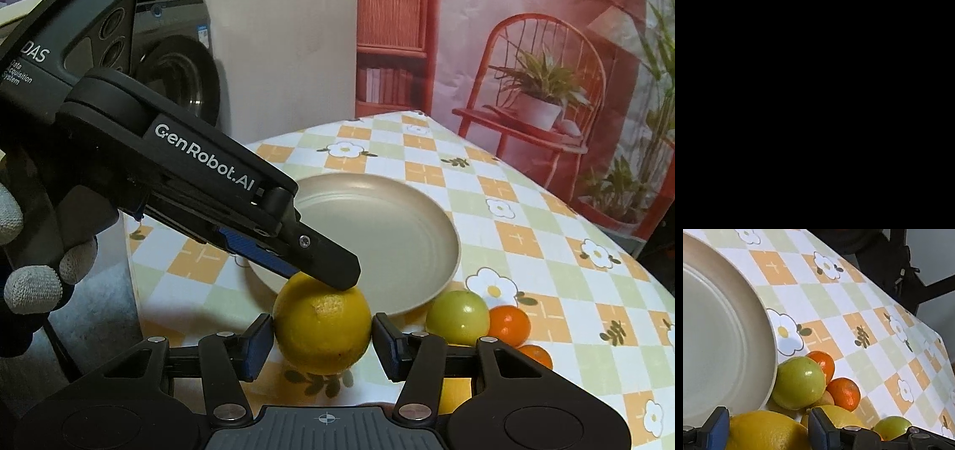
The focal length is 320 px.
Q1. I want the one farther from the camera, the surface at column 840, row 235 or the green apple located at column 800, row 383.
A) the surface at column 840, row 235
B) the green apple located at column 800, row 383
A1. A

Q2. does the camera sit more than 100 cm from the surface at column 872, row 378
A) No
B) Yes
A2. A

Q3. Say the depth of the surface at column 787, row 387.
A) 55.7 cm
B) 25.5 cm
A3. B

Q4. What depth does the camera see the surface at column 925, row 350 at?
A) 143.5 cm
B) 63.0 cm
C) 95.1 cm
A4. B

Q5. Give an estimate of the distance between the surface at column 899, row 247 and the surface at column 840, row 235.
A) 15.7 cm
B) 7.9 cm
C) 62.1 cm
D) 31.3 cm
A5. D

Q6. How far away from the viewer does the surface at column 722, row 400 sit?
A) 15.3 cm
B) 23.0 cm
C) 34.6 cm
D) 52.1 cm
A6. B

Q7. At what distance from the camera does the surface at column 899, row 247 appear?
A) 54.0 cm
B) 84.1 cm
C) 131.0 cm
A7. C

Q8. How far from the camera would you say the surface at column 729, row 446 is?
A) 31.1 cm
B) 14.8 cm
C) 7.1 cm
D) 3.4 cm
A8. B

